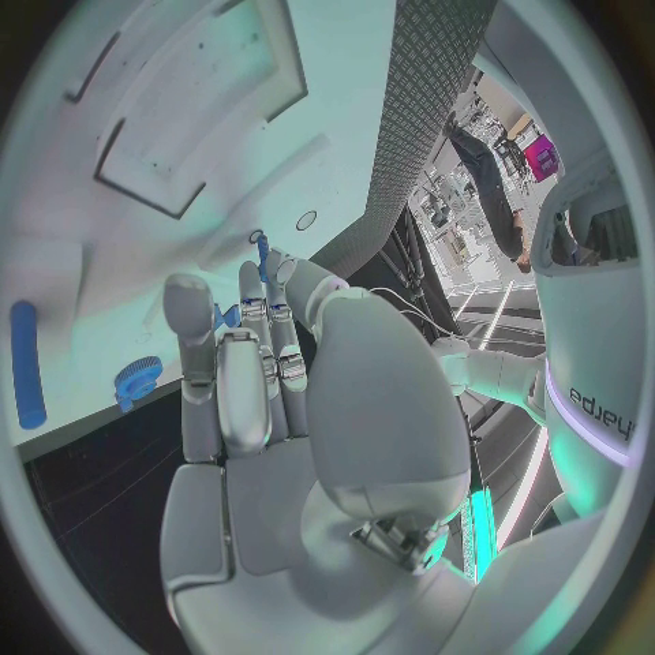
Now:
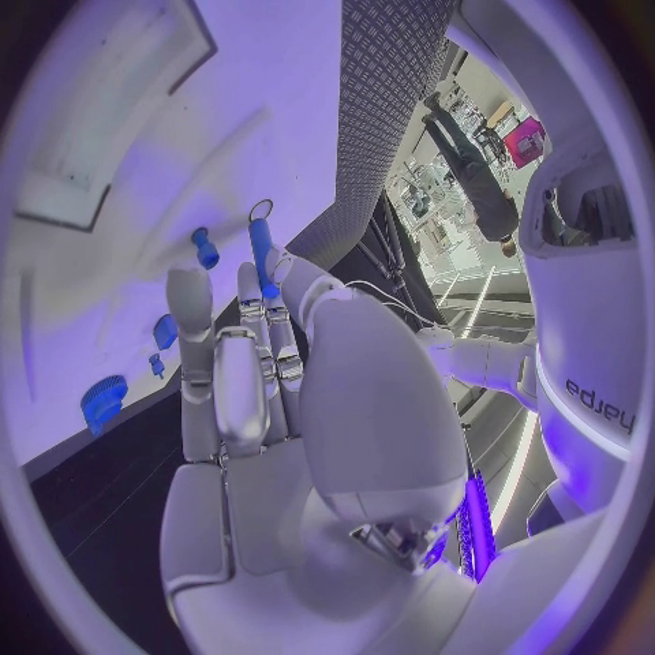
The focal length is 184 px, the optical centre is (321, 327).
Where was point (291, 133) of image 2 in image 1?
[339, 156]
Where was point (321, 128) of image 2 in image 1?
[362, 152]
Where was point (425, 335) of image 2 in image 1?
[441, 344]
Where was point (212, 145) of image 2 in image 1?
[280, 162]
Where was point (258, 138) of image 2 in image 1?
[314, 159]
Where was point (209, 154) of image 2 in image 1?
[276, 170]
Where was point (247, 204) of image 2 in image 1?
[297, 213]
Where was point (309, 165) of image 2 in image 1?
[348, 183]
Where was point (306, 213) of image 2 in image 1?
[340, 223]
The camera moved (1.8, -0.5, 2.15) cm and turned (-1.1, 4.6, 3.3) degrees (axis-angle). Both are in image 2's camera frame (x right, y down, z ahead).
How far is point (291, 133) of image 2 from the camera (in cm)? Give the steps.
In image 1: (339, 156)
Lens distortion: too large to triangulate
Estimated depth ≈ 9.4 cm
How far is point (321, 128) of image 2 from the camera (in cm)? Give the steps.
In image 1: (362, 152)
Lens distortion: too large to triangulate
Estimated depth ≈ 10.8 cm
